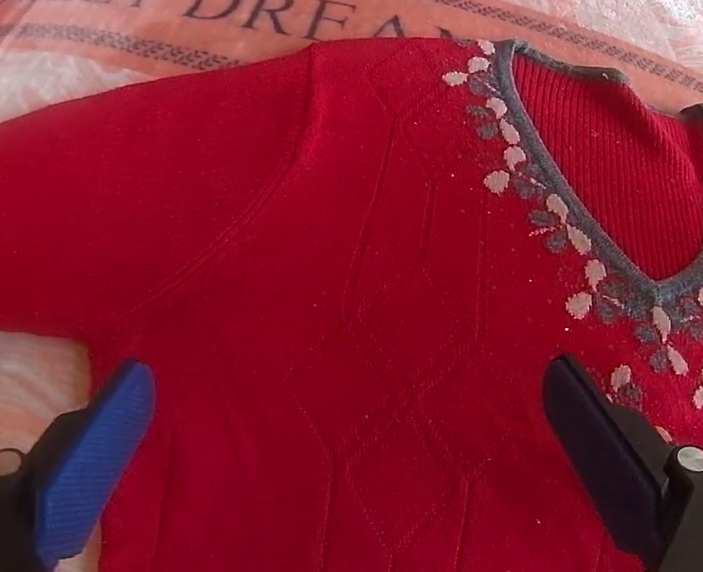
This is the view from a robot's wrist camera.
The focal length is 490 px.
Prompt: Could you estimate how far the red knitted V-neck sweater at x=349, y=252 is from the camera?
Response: It's 19.5 centimetres away.

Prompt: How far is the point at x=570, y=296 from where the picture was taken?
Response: Maybe 19.1 centimetres.

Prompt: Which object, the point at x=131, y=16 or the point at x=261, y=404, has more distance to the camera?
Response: the point at x=131, y=16

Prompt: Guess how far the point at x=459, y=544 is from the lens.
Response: Depth: 15.2 centimetres.

